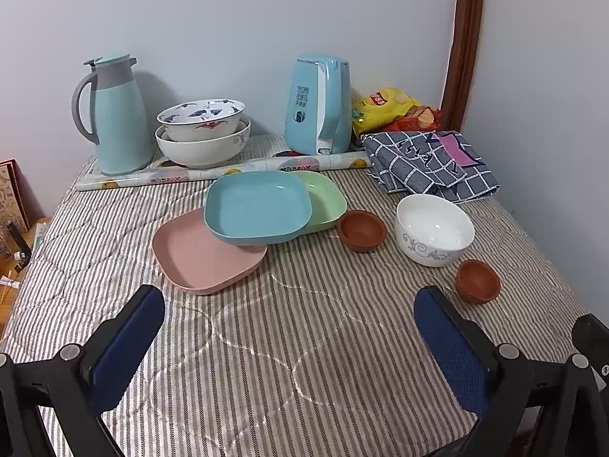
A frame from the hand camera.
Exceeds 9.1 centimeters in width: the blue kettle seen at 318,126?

Yes.

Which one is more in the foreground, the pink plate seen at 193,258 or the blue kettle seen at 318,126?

The pink plate.

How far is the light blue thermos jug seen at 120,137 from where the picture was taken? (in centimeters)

About 51.2 centimeters.

